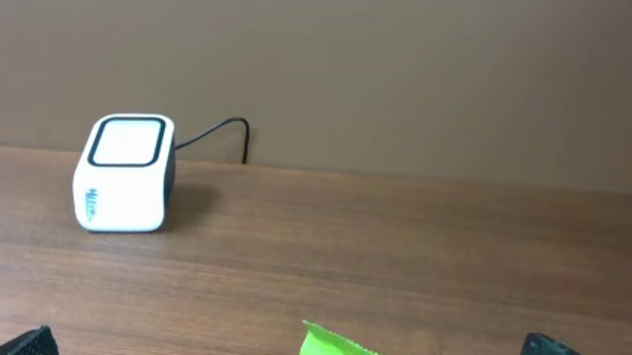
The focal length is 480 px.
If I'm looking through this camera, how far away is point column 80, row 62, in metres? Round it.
0.61 metres

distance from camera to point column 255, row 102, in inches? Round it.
24 inches

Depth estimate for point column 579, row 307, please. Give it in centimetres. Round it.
41 centimetres

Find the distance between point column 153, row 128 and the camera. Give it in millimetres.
511 millimetres

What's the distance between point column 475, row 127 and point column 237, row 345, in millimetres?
407 millimetres

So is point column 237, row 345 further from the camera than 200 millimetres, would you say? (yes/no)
Yes

